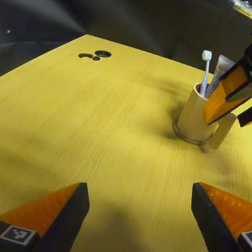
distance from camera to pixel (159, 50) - 27 inches.
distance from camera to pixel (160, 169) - 13 inches.
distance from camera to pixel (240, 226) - 4 inches.
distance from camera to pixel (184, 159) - 14 inches.
